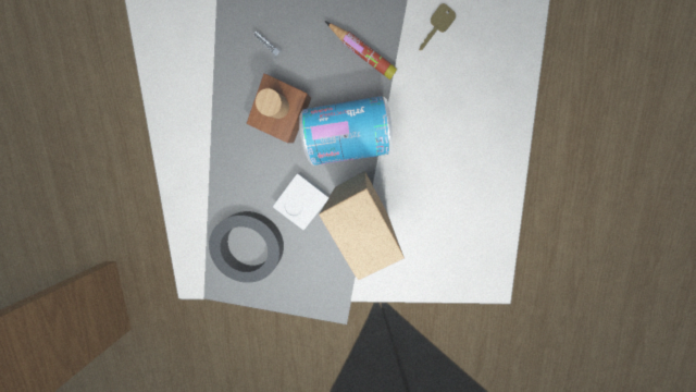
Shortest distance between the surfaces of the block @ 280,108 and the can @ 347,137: 0.5 centimetres
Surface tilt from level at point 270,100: 0 deg
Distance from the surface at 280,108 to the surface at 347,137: 8.8 centimetres
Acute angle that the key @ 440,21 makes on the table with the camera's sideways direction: 53 deg
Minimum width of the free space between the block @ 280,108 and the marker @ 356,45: 8.1 centimetres
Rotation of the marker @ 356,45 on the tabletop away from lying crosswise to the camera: 36 deg
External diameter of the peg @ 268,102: 3.1 centimetres
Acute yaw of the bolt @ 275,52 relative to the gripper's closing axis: 43 deg
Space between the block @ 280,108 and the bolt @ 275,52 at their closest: 2.6 centimetres
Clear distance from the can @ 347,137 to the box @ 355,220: 2.1 centimetres
